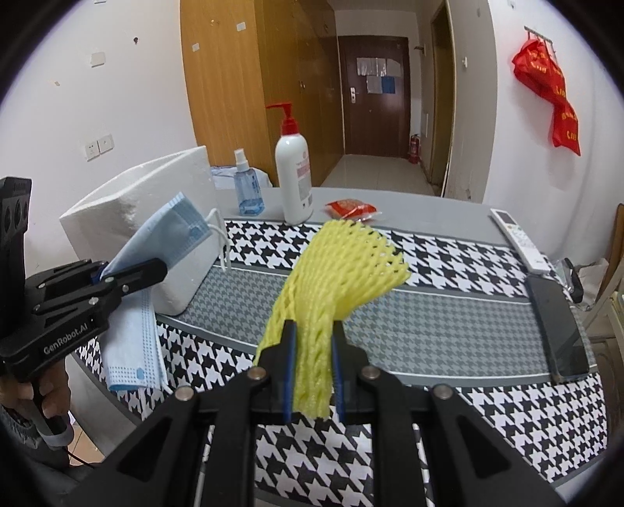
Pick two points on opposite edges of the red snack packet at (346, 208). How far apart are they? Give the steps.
True size: about 9.3 cm
Endpoints: (326, 206), (380, 213)
Size in the image = sqrt((380 - 326)^2 + (213 - 206)^2) = 54 px
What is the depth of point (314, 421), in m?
0.16
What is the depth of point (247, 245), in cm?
36.5
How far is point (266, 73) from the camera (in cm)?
107.9
